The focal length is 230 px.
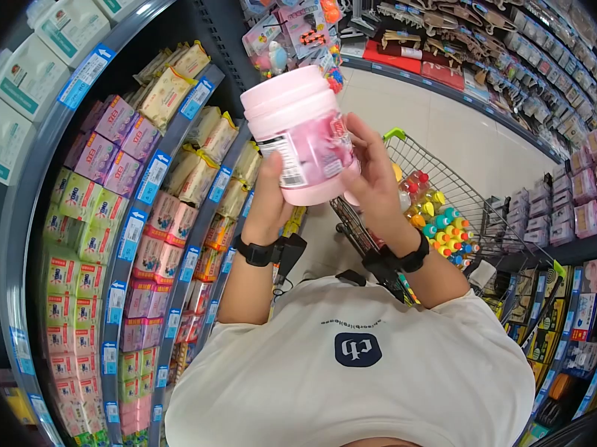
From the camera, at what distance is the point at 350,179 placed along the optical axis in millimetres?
227

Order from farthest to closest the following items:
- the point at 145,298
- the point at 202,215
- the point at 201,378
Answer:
the point at 202,215
the point at 145,298
the point at 201,378

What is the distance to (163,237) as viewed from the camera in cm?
46.6

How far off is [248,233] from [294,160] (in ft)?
0.426

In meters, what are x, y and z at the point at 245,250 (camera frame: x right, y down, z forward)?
(-0.077, 0.040, 0.330)

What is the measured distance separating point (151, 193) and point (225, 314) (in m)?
0.256

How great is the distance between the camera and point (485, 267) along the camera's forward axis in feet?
2.183

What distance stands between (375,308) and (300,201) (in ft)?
0.735

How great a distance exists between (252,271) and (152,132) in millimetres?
307

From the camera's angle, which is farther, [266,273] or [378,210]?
[266,273]

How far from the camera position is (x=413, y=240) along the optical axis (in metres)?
0.281

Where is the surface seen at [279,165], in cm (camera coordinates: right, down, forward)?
(-2.0, -6.3, 24.2)

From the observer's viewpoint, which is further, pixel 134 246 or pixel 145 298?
pixel 145 298

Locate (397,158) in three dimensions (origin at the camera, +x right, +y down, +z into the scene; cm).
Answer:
(44.5, -29.5, 93.5)

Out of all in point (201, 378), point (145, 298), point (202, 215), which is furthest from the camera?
point (202, 215)

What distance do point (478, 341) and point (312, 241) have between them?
53.66 inches

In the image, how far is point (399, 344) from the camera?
22.5cm

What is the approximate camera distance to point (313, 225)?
5.067 ft

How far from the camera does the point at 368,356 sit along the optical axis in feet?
0.733

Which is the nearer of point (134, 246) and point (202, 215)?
point (134, 246)

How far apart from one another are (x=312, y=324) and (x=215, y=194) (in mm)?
423

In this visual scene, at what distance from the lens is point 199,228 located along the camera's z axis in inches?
21.90

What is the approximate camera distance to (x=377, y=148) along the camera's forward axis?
246mm
